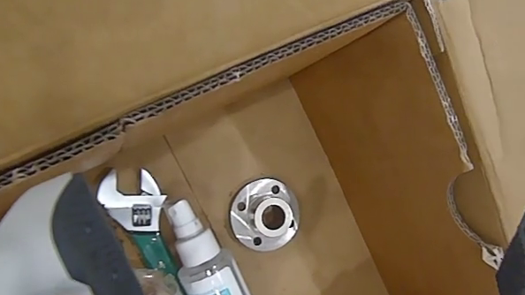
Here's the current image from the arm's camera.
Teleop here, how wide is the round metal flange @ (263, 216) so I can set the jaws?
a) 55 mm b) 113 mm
a) 55 mm

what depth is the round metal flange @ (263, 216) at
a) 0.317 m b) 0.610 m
a) 0.317 m

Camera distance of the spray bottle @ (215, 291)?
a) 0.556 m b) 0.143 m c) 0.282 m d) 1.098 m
c) 0.282 m

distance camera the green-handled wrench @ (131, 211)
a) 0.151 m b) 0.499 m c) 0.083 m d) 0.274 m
d) 0.274 m

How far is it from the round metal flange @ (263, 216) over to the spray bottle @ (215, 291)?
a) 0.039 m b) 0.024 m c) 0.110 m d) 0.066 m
d) 0.066 m

